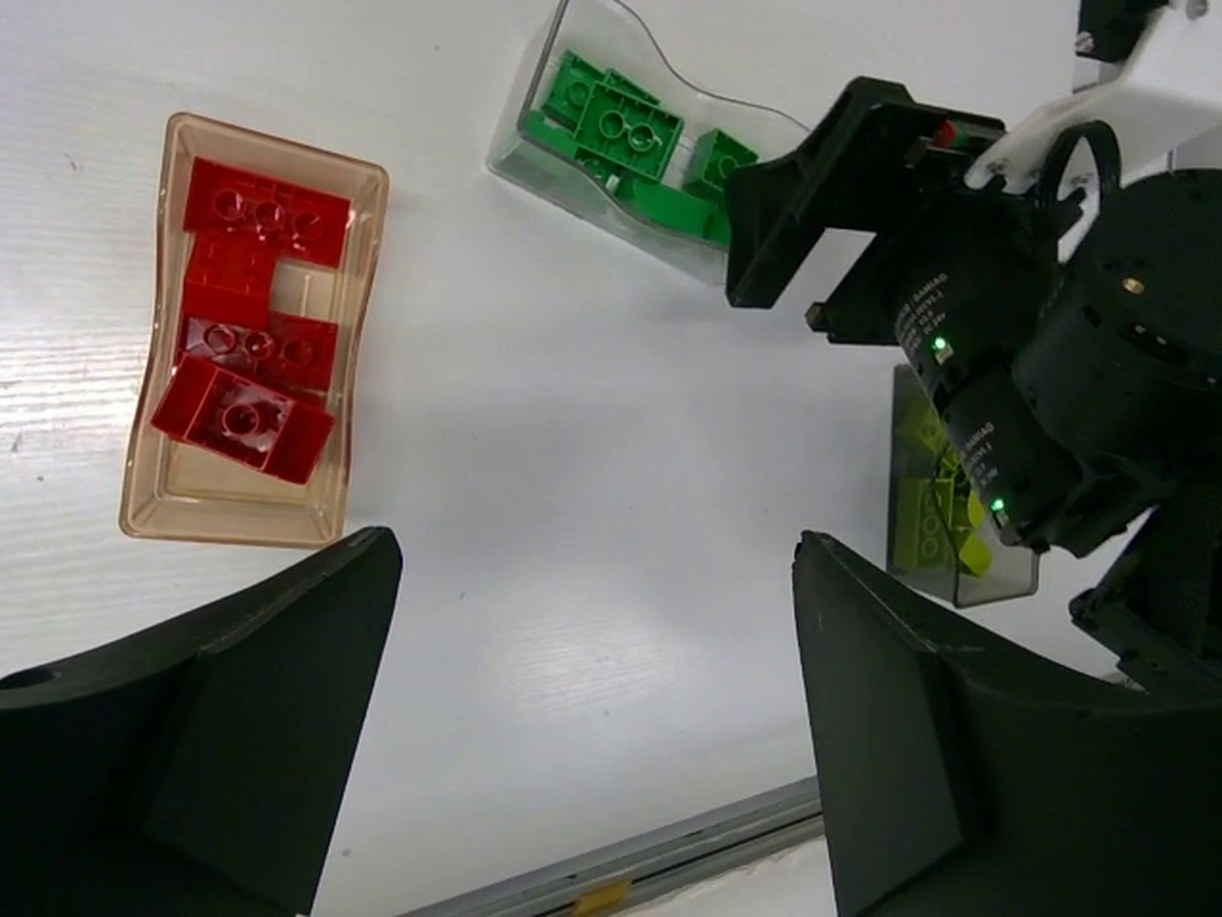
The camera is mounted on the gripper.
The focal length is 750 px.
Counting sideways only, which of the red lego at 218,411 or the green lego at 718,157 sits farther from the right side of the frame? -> the red lego
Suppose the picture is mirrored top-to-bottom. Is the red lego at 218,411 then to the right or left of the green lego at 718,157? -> left
